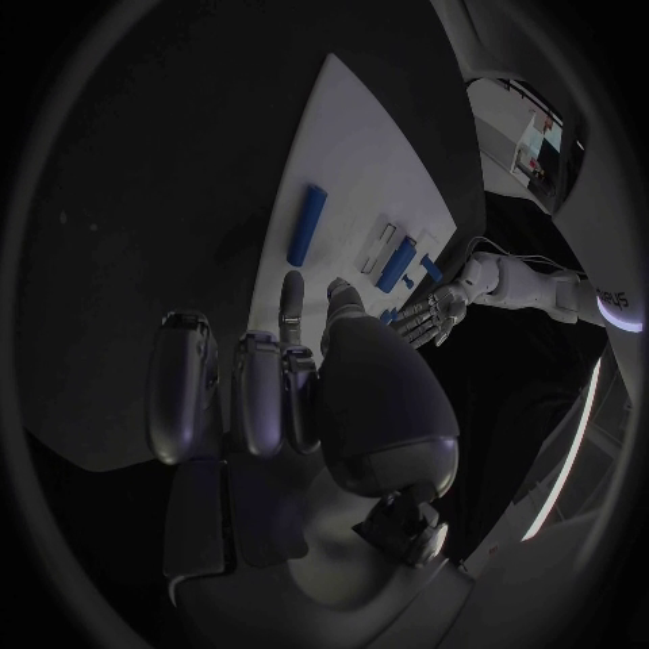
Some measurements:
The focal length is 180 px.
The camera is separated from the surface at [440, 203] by 8.6 inches.
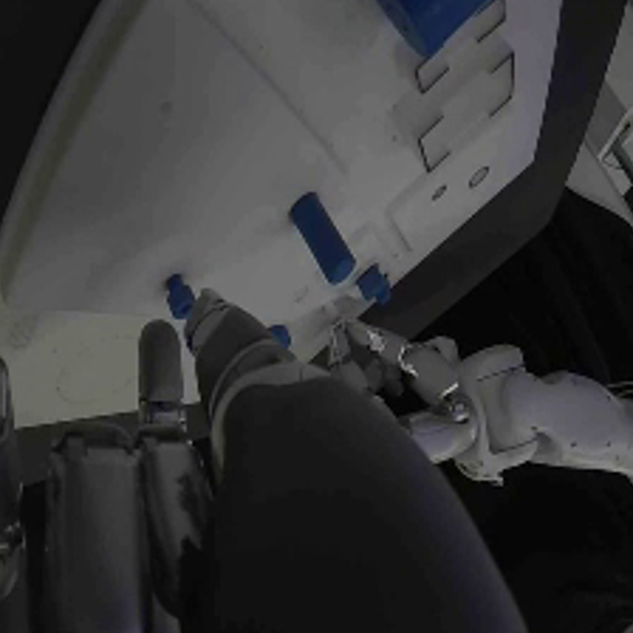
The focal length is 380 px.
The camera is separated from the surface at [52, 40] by 3.6 inches.
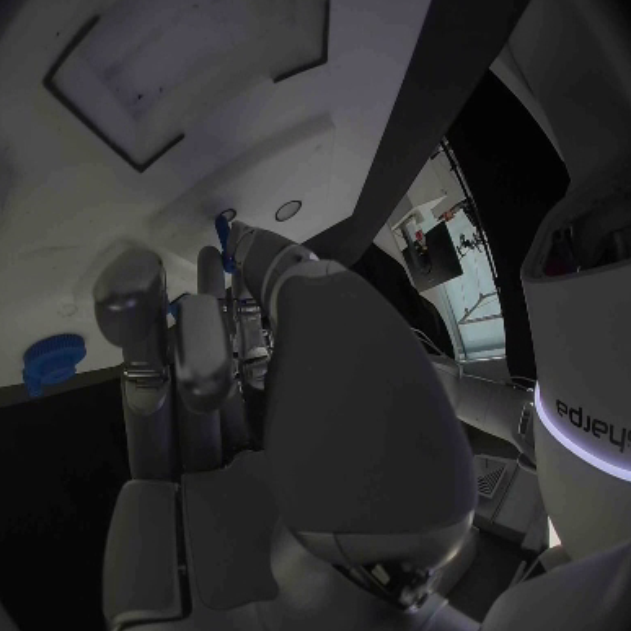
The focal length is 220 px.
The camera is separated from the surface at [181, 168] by 3.1 inches.
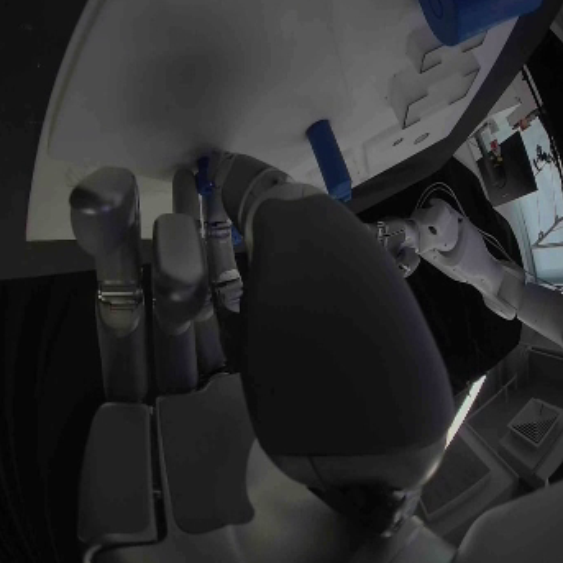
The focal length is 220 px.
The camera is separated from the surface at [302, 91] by 3.5 inches.
